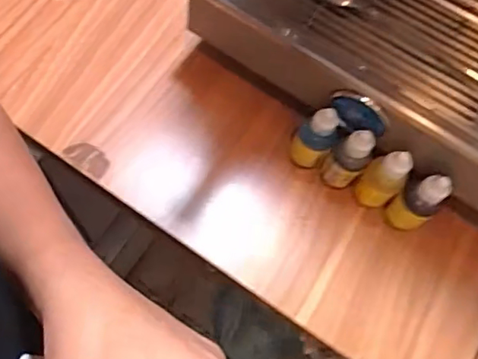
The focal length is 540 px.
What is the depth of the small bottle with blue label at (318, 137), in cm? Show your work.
Edge pixels: (336, 112), (292, 162)
Actual size ≈ 5.4 cm
Size in the image = √((336 - 292)² + (162 - 112)²) = 67 px
Distance = focal length × actual size / size in the image = 540 × 5.4 / 67 = 43.5 cm
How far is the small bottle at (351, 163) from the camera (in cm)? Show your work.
Edge pixels: (371, 131), (327, 185)
Actual size ≈ 5.6 cm
Size in the image = √((371 - 327)² + (185 - 131)²) = 70 px
Distance = focal length × actual size / size in the image = 540 × 5.6 / 70 = 43.2 cm
